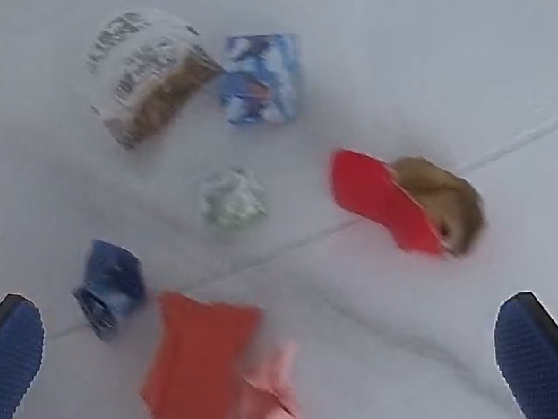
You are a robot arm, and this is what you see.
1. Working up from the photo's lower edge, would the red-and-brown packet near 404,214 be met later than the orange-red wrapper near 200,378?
yes
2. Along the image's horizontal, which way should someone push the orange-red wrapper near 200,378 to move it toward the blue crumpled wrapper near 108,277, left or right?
left
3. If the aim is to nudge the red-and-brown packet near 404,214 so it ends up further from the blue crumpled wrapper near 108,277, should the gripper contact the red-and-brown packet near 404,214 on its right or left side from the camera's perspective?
left
